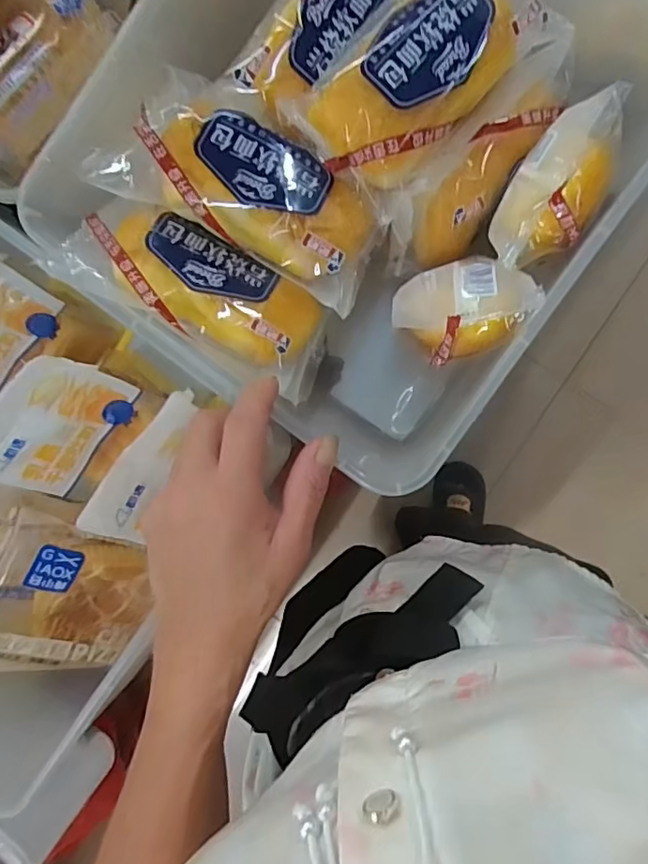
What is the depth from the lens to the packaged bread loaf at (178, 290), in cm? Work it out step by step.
Edges: (86, 216), (318, 367)
Physical size across the view ~ 16.1 cm
Size in pixels = sqrt((318 - 86)**2 + (367 - 216)**2) = 277 px
Focal length ~ 560 px
Depth = focal length * physical size / size in pixels = 560 * 16.1 / 277 = 32.5 cm
